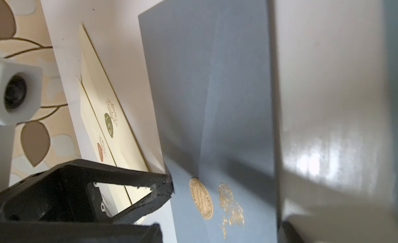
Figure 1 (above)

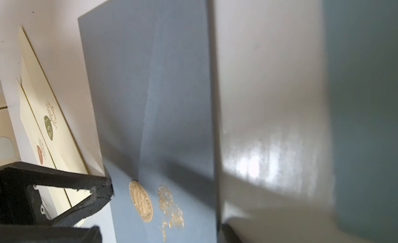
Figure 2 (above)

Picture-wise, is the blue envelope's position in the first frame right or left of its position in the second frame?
right
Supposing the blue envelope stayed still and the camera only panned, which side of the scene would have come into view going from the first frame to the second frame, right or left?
right
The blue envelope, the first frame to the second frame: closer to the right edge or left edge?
left edge
